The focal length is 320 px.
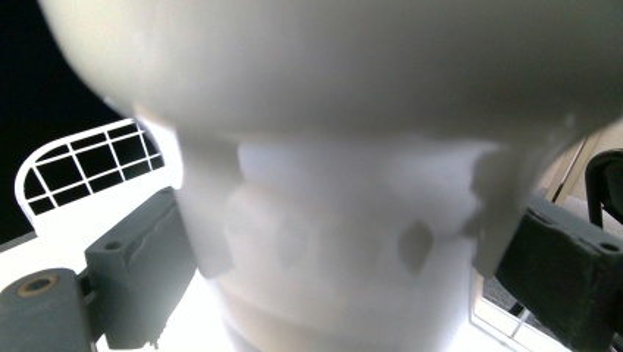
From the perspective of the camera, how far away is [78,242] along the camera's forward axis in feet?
0.71

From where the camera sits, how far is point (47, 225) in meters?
0.23
